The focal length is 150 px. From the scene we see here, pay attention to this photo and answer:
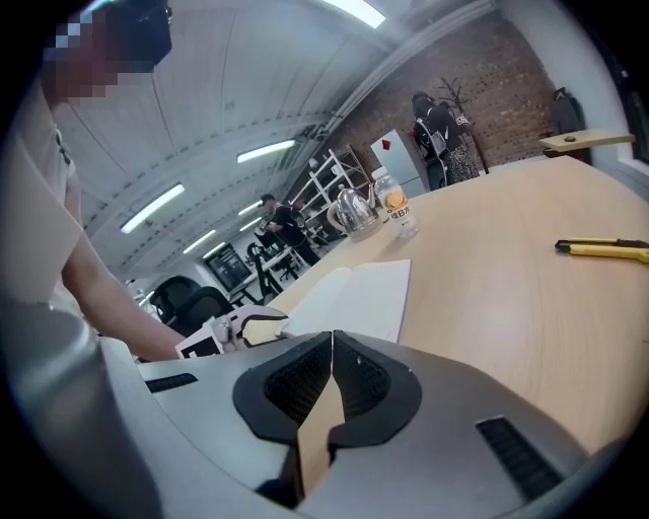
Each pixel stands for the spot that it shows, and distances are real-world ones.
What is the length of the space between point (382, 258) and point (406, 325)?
0.711 feet

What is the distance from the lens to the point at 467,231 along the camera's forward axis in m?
0.253

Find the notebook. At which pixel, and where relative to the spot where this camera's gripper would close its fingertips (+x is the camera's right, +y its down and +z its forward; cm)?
[354,299], offset (5.4, 2.4, 18.0)

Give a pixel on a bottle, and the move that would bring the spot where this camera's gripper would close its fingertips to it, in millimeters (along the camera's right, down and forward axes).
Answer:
(395,214), offset (178, -170, 264)

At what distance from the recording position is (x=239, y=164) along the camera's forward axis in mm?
2628

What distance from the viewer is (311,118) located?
2.398 meters

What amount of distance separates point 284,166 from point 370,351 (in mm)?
4676

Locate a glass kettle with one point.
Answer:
(352, 212)

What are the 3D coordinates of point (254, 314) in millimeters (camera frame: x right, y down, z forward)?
(-141, 103, 259)

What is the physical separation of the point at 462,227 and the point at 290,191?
5229mm

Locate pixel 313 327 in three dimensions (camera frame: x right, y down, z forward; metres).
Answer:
(-0.030, 0.128, 0.272)

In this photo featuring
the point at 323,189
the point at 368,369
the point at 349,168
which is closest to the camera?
the point at 368,369

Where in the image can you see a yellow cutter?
(603, 246)

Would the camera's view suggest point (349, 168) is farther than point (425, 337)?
Yes

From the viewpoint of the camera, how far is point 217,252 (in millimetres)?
4150

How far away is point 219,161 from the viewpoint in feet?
7.014

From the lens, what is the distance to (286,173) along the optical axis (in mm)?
4163

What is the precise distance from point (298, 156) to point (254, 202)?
7.084ft

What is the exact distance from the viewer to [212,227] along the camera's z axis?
4.076 meters

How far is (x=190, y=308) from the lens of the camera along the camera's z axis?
480mm

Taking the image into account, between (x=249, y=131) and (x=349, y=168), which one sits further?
(x=349, y=168)
